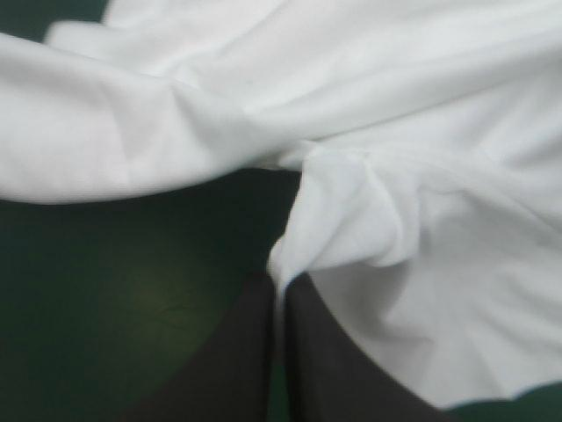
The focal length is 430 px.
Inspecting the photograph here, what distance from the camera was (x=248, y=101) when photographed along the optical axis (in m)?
0.198

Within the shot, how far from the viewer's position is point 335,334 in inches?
3.34

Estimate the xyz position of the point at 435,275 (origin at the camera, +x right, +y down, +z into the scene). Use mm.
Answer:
(72, 39, 199)

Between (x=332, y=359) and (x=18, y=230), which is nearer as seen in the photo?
(x=332, y=359)

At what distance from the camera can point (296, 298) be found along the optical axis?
0.099m

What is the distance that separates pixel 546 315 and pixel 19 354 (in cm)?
26.8

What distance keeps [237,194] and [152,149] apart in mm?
48

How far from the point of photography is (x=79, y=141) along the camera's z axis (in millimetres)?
199

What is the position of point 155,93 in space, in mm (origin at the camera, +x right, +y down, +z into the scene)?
(-53, -42, 191)

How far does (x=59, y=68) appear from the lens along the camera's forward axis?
19.1 centimetres

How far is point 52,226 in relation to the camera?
0.226 metres

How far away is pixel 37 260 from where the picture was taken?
0.751 ft

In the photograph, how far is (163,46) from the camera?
20.3 cm

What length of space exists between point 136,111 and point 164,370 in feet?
0.453

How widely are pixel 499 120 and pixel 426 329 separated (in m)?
0.100

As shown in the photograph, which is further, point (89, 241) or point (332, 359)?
point (89, 241)

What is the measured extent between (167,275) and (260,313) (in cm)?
14.7

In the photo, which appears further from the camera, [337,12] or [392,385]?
[337,12]

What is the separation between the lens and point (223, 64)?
0.648 feet

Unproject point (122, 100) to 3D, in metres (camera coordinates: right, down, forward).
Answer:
(-0.069, -0.039, 0.193)

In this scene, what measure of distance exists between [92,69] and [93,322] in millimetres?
131
